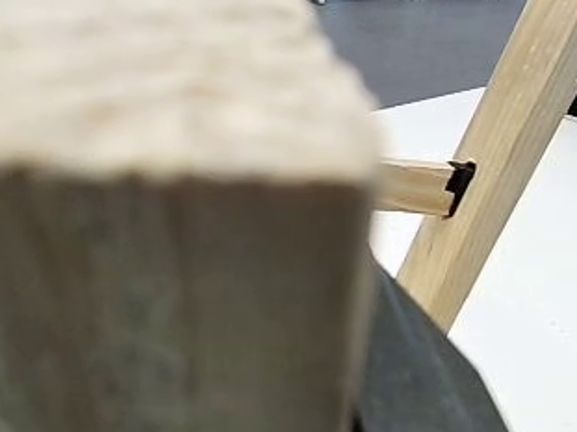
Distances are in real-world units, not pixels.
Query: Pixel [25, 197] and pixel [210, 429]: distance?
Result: 2.8 cm.
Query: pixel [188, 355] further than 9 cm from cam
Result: No.
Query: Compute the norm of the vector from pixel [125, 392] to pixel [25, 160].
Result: 2.3 cm.
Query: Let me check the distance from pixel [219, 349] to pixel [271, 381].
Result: 0.6 cm.
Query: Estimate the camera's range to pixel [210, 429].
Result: 5.2 cm.
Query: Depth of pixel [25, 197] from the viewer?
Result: 3.9 cm.
